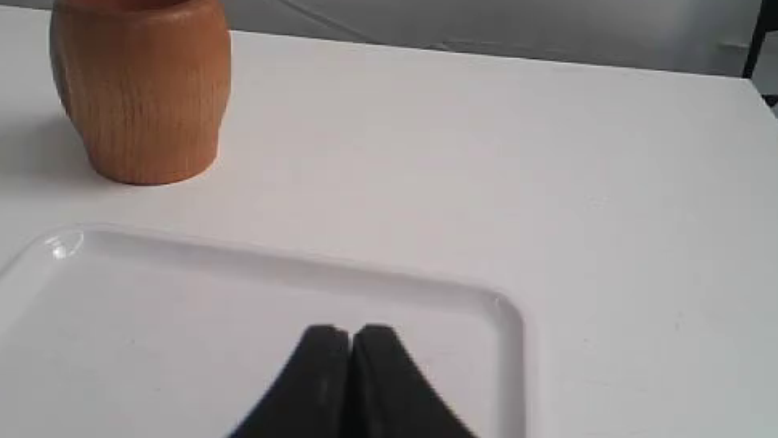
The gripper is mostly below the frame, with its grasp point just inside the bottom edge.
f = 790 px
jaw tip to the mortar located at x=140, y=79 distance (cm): 35.2
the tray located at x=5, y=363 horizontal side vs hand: left
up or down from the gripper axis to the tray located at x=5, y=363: down
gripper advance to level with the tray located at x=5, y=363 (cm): 21.6
